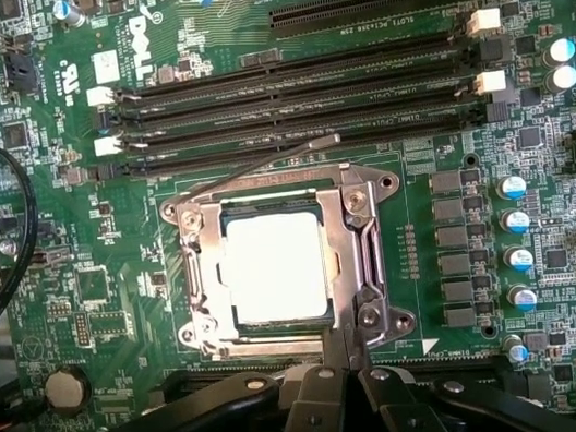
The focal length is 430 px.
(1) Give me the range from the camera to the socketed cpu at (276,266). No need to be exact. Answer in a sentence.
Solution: From the lens, the socketed cpu at (276,266) is about 17 cm away.
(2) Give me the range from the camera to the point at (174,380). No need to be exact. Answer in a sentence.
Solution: From the lens, the point at (174,380) is about 19 cm away.
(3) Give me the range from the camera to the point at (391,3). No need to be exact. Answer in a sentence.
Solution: From the lens, the point at (391,3) is about 15 cm away.
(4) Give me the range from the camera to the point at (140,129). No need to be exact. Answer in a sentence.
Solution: From the lens, the point at (140,129) is about 18 cm away.
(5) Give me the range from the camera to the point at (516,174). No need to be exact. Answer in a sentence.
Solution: From the lens, the point at (516,174) is about 15 cm away.
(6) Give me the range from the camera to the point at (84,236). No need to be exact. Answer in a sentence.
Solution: From the lens, the point at (84,236) is about 20 cm away.
